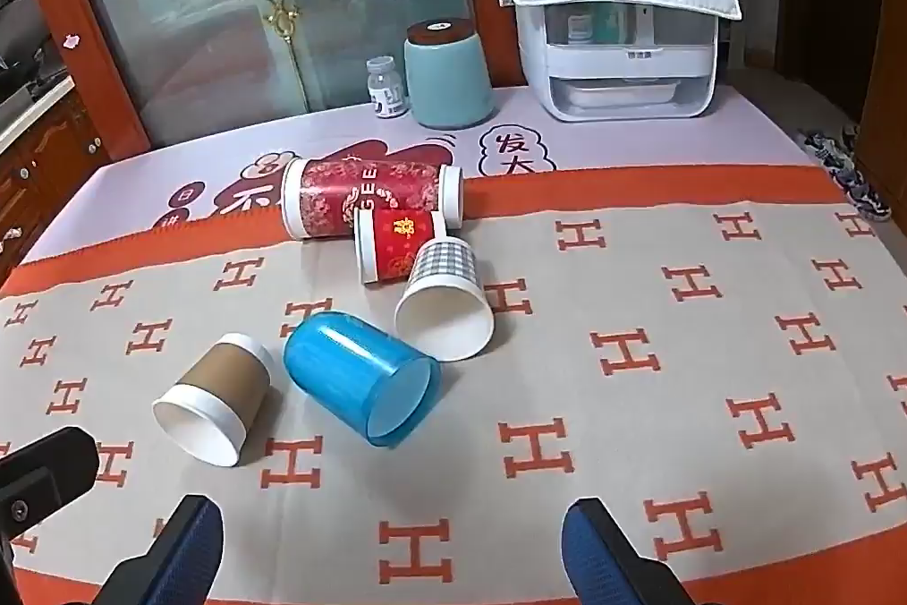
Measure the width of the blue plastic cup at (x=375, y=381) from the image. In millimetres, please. ~68 mm
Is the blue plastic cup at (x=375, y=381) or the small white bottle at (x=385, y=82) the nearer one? the blue plastic cup
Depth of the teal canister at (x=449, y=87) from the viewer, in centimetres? ~65.6 cm
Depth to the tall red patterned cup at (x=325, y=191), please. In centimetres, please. ~51.7 cm
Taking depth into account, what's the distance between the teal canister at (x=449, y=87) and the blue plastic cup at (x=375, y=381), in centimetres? ~48.7 cm
